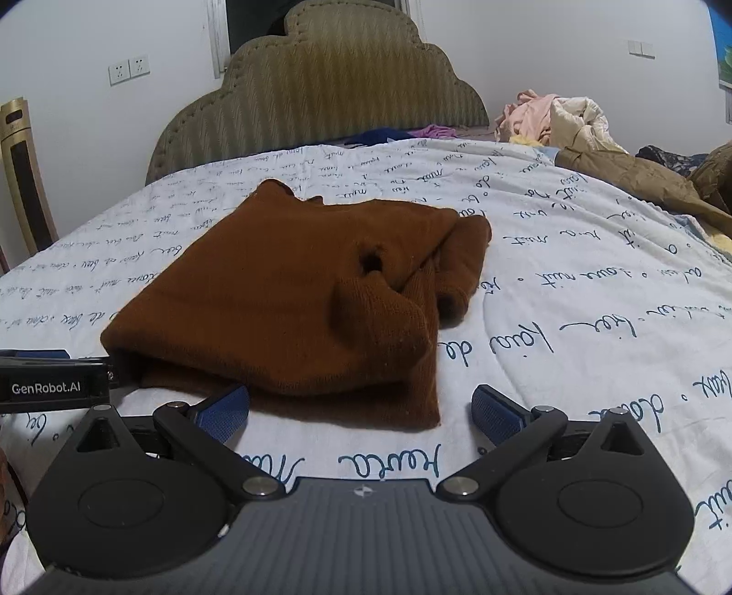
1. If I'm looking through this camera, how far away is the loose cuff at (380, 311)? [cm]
roughly 14 centimeters
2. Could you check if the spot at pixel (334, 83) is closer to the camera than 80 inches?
yes
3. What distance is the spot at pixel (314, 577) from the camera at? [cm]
roughly 4 centimeters
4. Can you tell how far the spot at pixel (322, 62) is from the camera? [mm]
roughly 1250 millimeters
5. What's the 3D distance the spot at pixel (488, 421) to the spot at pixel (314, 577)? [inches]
roughly 4 inches
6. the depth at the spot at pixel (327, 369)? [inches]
roughly 6 inches
